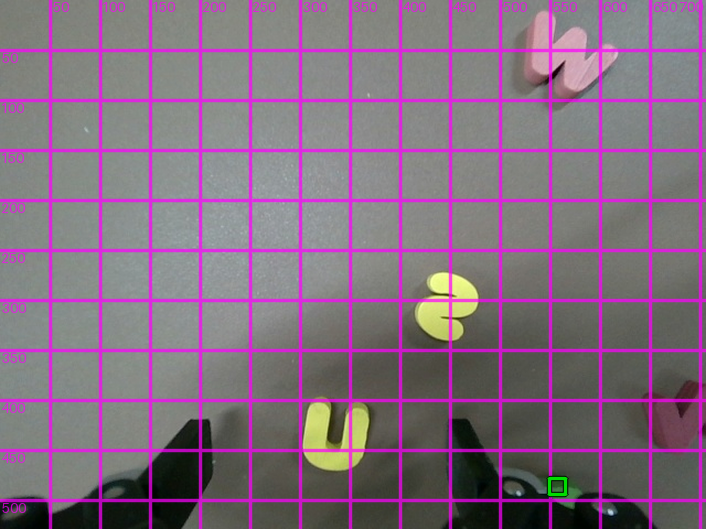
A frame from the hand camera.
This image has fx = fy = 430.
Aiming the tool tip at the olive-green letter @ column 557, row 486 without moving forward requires 86mm to the right and 19mm down.
